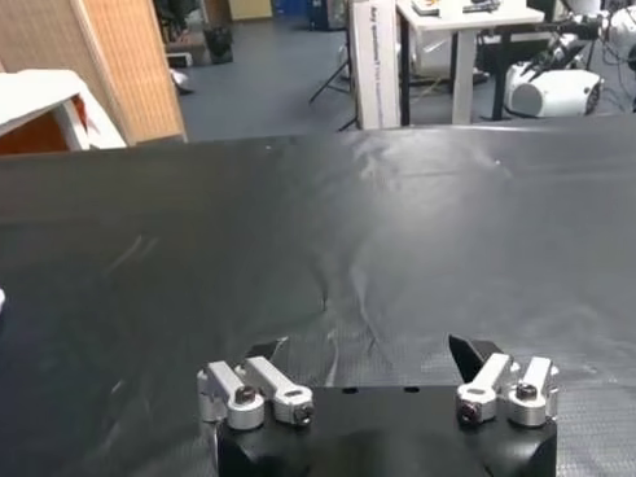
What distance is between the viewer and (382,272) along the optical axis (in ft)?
1.182

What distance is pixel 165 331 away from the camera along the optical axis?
1.151 feet

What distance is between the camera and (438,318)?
305 millimetres

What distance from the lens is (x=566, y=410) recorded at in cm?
22.9

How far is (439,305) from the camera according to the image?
0.316 meters

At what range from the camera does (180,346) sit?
33.3 cm

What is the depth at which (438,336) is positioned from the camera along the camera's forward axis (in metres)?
0.291

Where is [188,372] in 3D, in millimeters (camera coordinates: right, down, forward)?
(-91, 94, 309)

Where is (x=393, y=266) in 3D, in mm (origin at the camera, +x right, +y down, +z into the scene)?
(65, 24, 364)

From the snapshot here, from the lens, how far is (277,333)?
32.4 cm

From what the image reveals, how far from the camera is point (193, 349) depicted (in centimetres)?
32.7
